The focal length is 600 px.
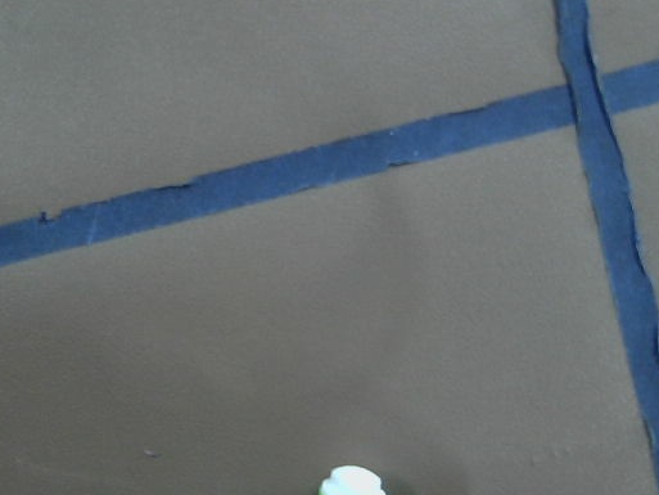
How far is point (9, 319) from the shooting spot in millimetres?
150

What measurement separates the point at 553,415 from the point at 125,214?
11.8 cm

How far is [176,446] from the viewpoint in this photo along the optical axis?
150 millimetres

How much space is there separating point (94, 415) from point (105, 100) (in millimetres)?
80

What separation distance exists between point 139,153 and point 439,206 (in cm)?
7.6

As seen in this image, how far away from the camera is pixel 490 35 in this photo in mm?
148

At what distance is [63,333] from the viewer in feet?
0.493

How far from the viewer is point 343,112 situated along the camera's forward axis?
14.9 centimetres

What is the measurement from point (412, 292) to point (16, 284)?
0.330 ft

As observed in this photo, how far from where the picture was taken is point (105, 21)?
149 mm

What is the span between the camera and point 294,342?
150mm

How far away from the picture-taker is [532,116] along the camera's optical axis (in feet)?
0.487

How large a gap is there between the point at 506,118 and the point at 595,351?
0.202ft

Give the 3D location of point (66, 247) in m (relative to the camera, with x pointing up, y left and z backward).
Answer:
(0.000, 0.067, -0.150)

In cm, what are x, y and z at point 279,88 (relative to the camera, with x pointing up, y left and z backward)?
(3.9, 1.2, -14.9)

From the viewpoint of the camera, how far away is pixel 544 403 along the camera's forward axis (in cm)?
14.9

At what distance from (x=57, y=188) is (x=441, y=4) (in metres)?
0.106

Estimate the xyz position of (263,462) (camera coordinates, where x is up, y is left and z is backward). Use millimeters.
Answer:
(-54, 17, -150)
